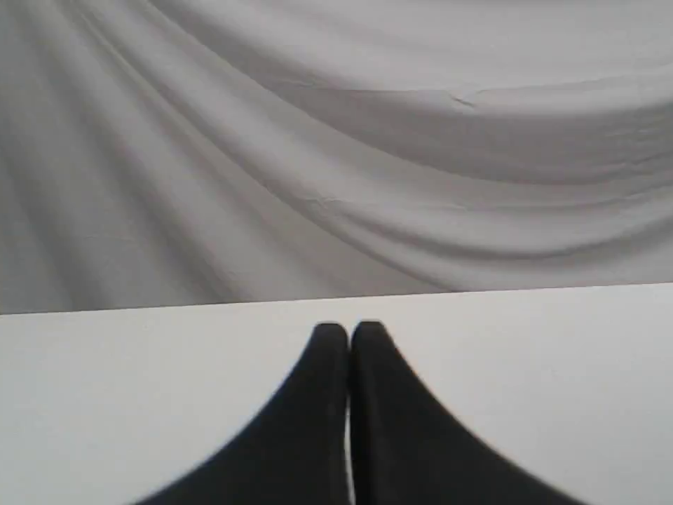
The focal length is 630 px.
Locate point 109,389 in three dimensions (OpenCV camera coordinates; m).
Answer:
(-0.206, 0.124, 0.586)

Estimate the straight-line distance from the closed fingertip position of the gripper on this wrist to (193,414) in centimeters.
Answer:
45.0

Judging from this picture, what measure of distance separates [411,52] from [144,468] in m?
0.88

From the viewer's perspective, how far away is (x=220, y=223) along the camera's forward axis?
1256mm

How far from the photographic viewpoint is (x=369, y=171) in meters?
1.24

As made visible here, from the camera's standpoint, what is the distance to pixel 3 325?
0.73m

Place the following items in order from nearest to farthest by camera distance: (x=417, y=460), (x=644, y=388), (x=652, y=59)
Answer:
1. (x=417, y=460)
2. (x=644, y=388)
3. (x=652, y=59)

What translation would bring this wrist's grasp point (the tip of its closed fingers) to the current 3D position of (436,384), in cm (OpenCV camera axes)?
(8.4, 9.2, 43.3)

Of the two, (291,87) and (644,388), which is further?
(291,87)

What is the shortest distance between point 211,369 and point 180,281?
745mm

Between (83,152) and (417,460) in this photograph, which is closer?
(417,460)

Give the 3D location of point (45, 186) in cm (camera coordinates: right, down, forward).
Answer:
(-57.7, -13.2, 126.1)

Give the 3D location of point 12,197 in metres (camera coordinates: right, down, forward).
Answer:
(-0.652, -0.112, 1.283)

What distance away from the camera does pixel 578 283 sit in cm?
127.2

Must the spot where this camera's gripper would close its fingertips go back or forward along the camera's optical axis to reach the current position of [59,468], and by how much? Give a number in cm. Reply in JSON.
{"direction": "forward", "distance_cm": 36.4}

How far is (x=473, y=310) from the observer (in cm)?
68.2

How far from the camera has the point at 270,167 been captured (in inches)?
48.73

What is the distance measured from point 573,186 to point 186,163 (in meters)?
0.74

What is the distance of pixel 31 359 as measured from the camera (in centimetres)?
64.5

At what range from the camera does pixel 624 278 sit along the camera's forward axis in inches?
49.50

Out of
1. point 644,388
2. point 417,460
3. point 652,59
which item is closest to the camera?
point 417,460

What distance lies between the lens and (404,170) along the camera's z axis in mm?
1229

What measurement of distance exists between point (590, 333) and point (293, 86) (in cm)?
76.1

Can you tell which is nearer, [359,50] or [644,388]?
[644,388]

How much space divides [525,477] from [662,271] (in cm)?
132.8

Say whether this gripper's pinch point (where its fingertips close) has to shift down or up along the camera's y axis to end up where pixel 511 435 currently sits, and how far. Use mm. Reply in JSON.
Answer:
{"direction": "down", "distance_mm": 115}

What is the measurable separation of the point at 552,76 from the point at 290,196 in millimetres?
540
